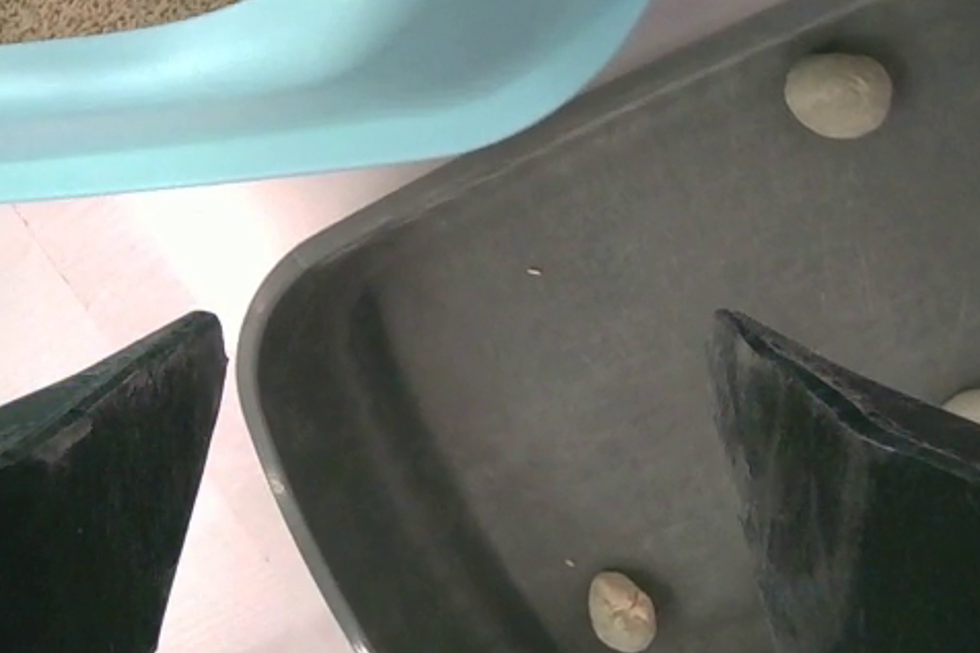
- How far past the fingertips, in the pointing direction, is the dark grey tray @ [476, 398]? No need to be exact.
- roughly 0.08 meters
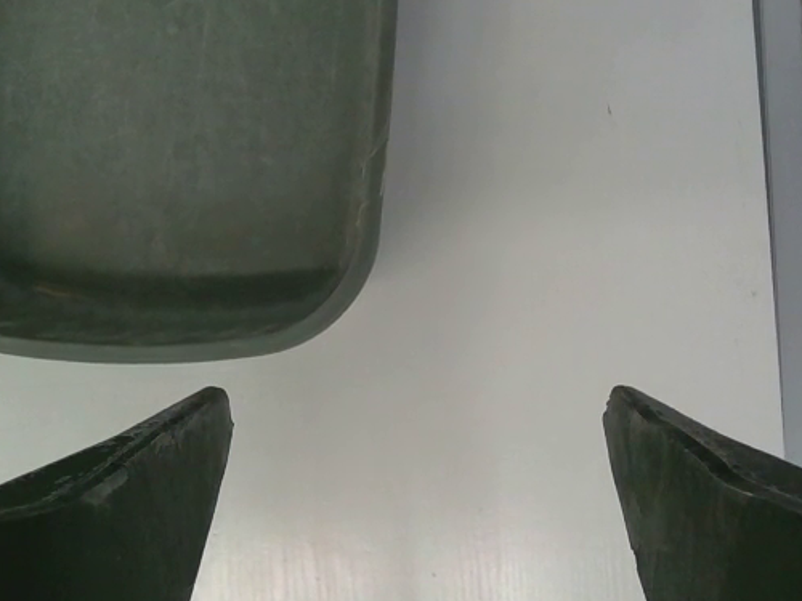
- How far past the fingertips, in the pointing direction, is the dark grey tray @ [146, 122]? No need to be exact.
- roughly 0.22 meters
